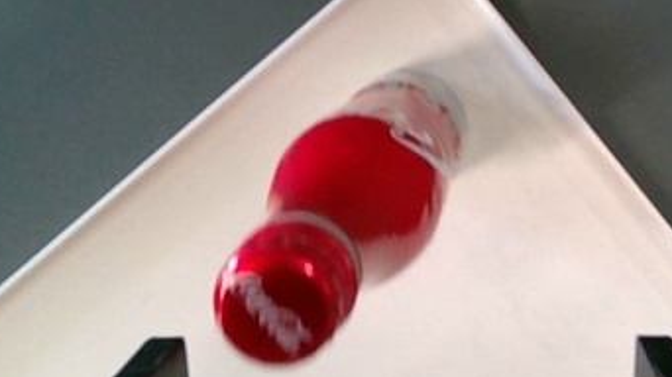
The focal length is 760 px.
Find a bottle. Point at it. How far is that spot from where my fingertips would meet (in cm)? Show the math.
Where the fingertips would meet: at (403, 351), depth ≈ 15.5 cm
Bottle: at (356, 189), depth ≈ 21.1 cm
Ahead = object depth − fingertip depth = 21.1 − 15.5 = 5.6 cm
Right of the fingertips ≈ -1.7 cm
Down from the fingertips ≈ -2.6 cm
Distance = √(ahead² + right² + down²) = √(5.6² + (-1.7)² + (-2.6)²) = 6.4 cm
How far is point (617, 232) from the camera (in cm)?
32.9
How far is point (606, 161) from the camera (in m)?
0.326
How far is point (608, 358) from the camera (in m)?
0.337
